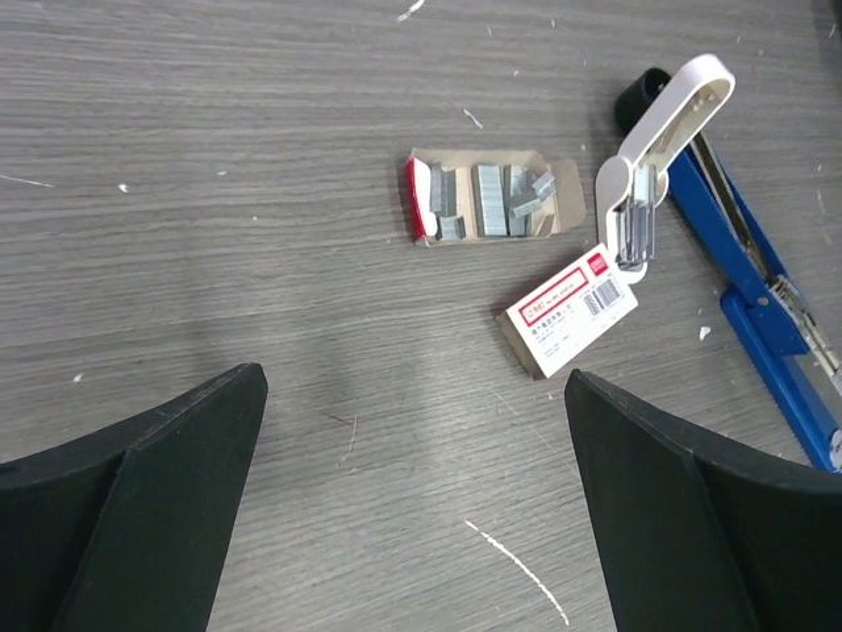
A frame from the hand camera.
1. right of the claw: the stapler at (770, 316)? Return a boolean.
true
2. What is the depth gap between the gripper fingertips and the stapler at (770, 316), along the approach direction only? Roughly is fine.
approx. 0.11 m
